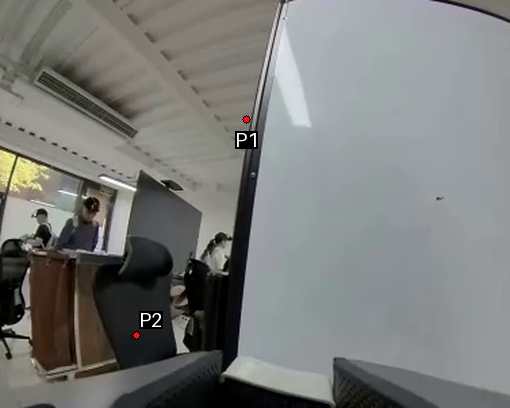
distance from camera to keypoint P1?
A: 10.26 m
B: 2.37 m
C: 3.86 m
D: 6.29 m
B
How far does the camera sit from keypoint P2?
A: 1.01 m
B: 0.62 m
B
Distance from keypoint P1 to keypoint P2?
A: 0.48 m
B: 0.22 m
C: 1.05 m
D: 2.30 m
D
